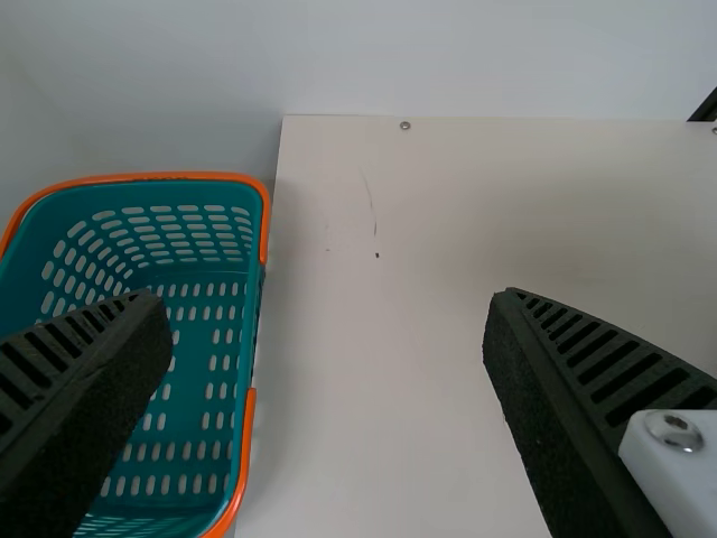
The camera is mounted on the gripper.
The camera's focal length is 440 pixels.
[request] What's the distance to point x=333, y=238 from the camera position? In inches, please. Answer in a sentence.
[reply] Along the camera's viewing axis, point x=333, y=238 is 19.7 in out.
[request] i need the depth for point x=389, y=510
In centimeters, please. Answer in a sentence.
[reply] The depth of point x=389, y=510 is 37.5 cm.
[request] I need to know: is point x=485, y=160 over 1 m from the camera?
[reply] no
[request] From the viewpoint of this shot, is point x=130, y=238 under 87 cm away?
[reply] yes
